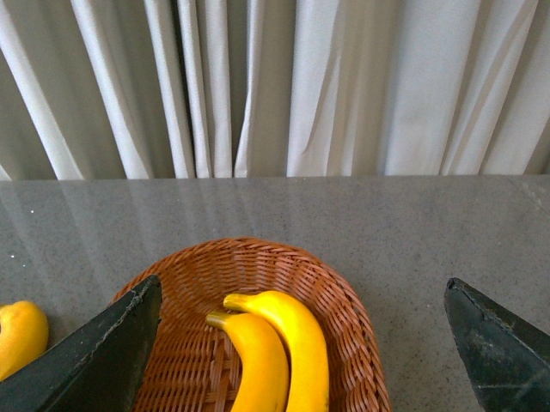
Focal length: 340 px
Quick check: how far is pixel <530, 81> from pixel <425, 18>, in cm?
20.4 centimetres.
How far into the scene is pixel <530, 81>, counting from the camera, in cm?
52.9 centimetres.
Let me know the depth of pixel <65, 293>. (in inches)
16.2 inches.
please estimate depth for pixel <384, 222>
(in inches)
20.3 inches.
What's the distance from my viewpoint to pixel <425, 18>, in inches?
18.9 inches.
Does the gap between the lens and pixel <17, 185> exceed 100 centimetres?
No.
